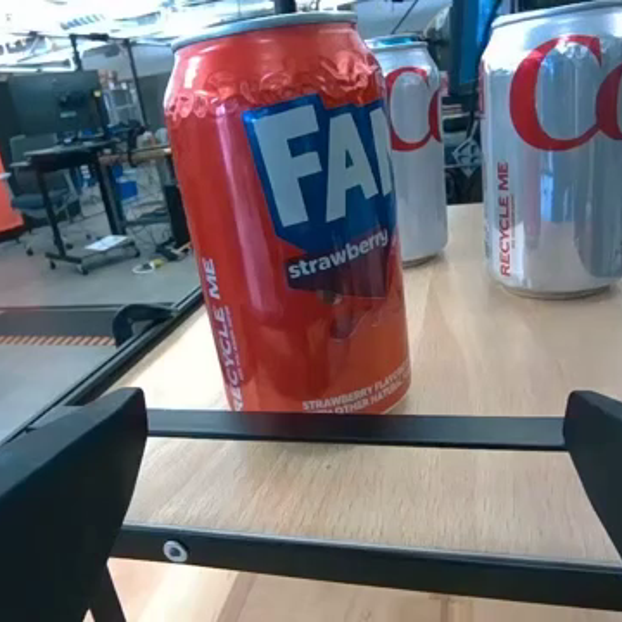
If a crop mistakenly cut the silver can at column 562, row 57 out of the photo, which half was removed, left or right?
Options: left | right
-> right
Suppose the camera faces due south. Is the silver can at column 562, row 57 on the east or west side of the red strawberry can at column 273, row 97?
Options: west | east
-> west
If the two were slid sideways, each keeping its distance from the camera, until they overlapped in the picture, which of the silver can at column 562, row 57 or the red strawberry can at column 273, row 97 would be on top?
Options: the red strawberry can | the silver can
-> the red strawberry can
